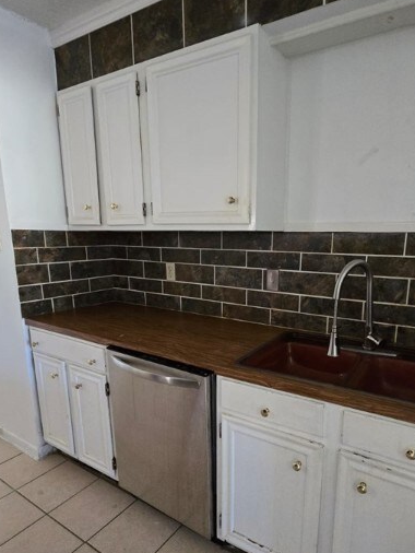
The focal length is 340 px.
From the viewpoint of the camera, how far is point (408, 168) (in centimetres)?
135

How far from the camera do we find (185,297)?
209cm

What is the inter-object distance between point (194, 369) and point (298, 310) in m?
0.62

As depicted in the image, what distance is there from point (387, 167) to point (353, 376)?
34.6 inches

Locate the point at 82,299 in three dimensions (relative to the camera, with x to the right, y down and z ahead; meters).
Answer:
(-0.80, 0.17, 2.31)

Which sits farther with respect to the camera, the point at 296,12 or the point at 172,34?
the point at 172,34

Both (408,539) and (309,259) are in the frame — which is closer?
(408,539)

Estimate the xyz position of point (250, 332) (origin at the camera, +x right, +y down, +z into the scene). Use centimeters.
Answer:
(22, 29, 164)

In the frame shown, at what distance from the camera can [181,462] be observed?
4.53ft

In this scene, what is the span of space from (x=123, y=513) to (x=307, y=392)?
1252mm

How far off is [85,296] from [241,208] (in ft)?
4.46

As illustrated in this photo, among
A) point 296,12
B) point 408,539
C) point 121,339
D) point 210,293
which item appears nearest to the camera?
point 408,539

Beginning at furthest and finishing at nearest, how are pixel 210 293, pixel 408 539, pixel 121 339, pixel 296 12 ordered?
pixel 210 293
pixel 121 339
pixel 296 12
pixel 408 539

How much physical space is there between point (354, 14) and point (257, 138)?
1.72 ft

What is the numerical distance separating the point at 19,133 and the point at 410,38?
1892mm

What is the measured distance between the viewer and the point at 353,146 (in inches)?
58.3

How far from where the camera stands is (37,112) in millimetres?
2063

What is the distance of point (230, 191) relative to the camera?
4.82 ft

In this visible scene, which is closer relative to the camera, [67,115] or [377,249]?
[377,249]

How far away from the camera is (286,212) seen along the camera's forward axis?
1.66 meters

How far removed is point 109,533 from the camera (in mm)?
1526

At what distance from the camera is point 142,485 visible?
157cm

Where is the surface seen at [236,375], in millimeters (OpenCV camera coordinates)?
(109, 364, 1199)
